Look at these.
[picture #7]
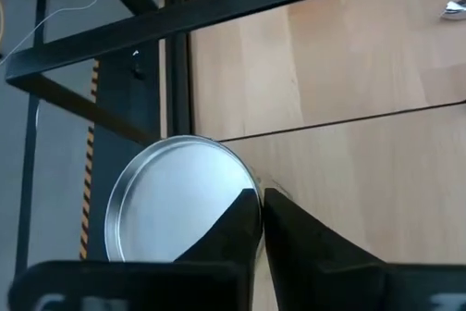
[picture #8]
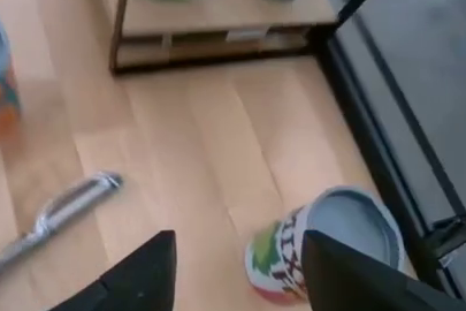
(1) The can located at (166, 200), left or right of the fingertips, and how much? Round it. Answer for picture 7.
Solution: 3 cm to the left.
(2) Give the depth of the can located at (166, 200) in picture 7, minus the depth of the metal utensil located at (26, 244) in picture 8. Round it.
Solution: -10 cm.
